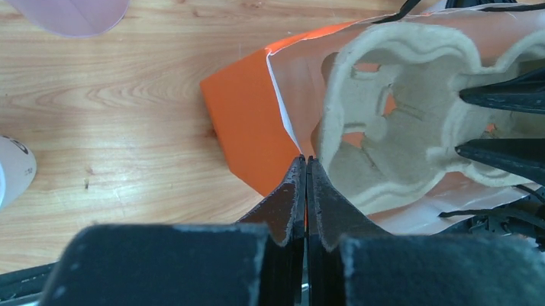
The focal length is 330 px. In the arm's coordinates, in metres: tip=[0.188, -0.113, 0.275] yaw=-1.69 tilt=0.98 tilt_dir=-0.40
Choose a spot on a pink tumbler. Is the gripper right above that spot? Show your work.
Pink tumbler: at (78, 4)
Spot straight below the gripper: (227, 147)
Offset right in the image ≈ -0.127 m
Offset up in the image ≈ 0.114 m
Image right, in the arm's axes = (cos(yaw), sin(yaw)) = (cos(-1.69), sin(-1.69)) = (-0.119, -0.993)
Image up, in the arm's axes = (-sin(yaw), cos(yaw)) = (0.993, -0.119)
Move = offset right × image right + offset up × image up = -0.127 × (-0.119, -0.993) + 0.114 × (0.993, -0.119) = (0.128, 0.113) m
Target = tip + move = (0.188, -0.113) + (0.128, 0.113) = (0.316, 0.000) m
Distance to move = √(0.128² + 0.113²) = 0.171 m
Lined up (within 0.02 m)? 0.171 ≥ 0.02, so no
